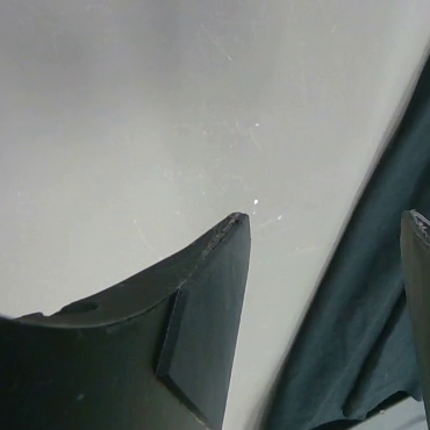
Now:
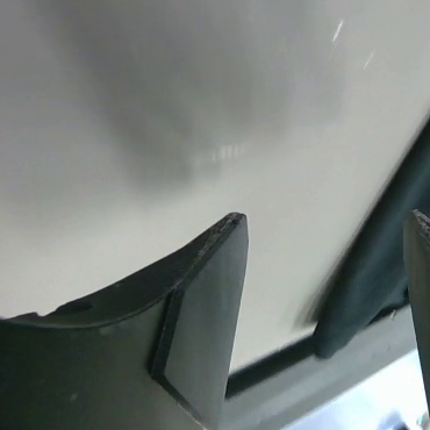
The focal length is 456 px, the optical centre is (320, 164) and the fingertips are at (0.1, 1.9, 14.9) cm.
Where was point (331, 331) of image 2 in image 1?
out of view
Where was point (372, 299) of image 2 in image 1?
[307, 407]
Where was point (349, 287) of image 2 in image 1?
[287, 395]
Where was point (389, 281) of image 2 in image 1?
[321, 389]
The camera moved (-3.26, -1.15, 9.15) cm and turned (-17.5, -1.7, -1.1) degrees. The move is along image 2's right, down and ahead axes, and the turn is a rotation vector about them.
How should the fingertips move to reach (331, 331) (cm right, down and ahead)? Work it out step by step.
Same point in image 1: out of view, so can't triangulate
Depth by eye: about 28.0 cm
Right of the camera = (x - centre x) * depth / focal length = (331 - 320) * 28.0 / 456 = 0.7 cm
Down from the camera = (y - centre y) * depth / focal length = (331 - 164) * 28.0 / 456 = 10.3 cm
Offset = (right, down, depth) - fingertips = (0.7, 10.3, 28.0) - (0.1, 1.9, 14.9) = (0.6, 8.4, 13.1) cm
If I closed now, would that point be between the fingertips? no
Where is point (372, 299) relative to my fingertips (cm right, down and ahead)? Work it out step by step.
Same point in image 1: (307, 407)
Lens distortion: small
Without the rotation = (307, 407) rotated by (17.5, 1.7, 1.1) degrees = (318, 249)
Shift in x = 318 - 372 = -54 px
Pixels from centre = 318 - 320 = -2 px
Depth = (focal length * move right - pixels from centre * move ahead) / shift = (456 * (-3.26) - (-2) * 9.15) / (-54) = (-1486.56 - (-18.3)) / (-54) = -1468.26 / (-54) = 27.2 cm
Right of the camera = (x - centre x) * depth / focal length = (372 - 320) * 27.2 / 456 = 3.1 cm
Down from the camera = (y - centre y) * depth / focal length = (299 - 164) * 27.2 / 456 = 8.1 cm
Offset = (right, down, depth) - fingertips = (3.1, 8.1, 27.2) - (0.1, 1.9, 14.9) = (3.0, 6.2, 12.3) cm
If I closed now, would that point be between the fingertips? no
